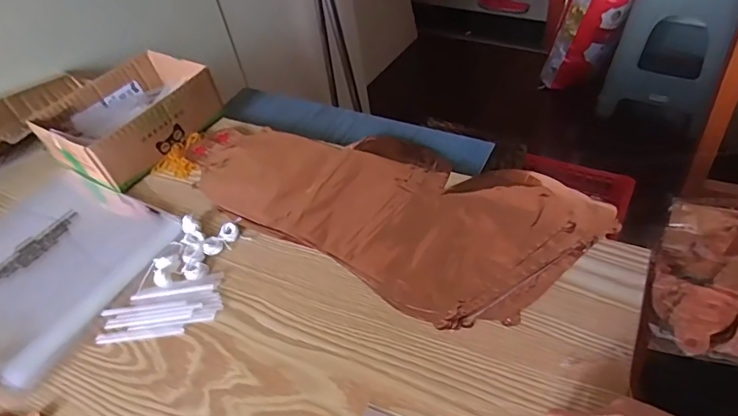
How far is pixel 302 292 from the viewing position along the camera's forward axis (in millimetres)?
492

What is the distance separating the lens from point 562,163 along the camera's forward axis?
93.4 centimetres

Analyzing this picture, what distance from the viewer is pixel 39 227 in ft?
1.984

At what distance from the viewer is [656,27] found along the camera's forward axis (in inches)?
76.00

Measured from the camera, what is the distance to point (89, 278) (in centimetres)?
53.5

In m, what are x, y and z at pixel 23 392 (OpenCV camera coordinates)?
(-0.299, 0.161, 0.458)

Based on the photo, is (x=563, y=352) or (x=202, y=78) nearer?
(x=563, y=352)

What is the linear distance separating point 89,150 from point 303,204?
246 millimetres

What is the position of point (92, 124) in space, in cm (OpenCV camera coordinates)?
(-35.4, -10.7, 67.6)

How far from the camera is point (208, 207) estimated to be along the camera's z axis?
1.934 ft

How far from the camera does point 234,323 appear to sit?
1.567 ft

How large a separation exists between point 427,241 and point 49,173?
524 mm

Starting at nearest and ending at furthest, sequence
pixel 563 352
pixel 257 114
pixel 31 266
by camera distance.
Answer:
pixel 563 352
pixel 31 266
pixel 257 114

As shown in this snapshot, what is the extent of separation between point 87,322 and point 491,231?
0.403 metres

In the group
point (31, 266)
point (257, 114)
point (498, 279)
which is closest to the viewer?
point (498, 279)

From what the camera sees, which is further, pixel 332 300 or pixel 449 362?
pixel 332 300

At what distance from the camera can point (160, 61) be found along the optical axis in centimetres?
72.0

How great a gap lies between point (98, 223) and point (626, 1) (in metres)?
1.897

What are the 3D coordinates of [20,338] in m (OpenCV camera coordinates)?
(-0.326, 0.123, 0.497)

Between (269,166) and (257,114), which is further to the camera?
(257,114)

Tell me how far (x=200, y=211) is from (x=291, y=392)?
25.8 centimetres

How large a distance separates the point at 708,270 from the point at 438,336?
2.029 ft

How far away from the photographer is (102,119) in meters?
0.686
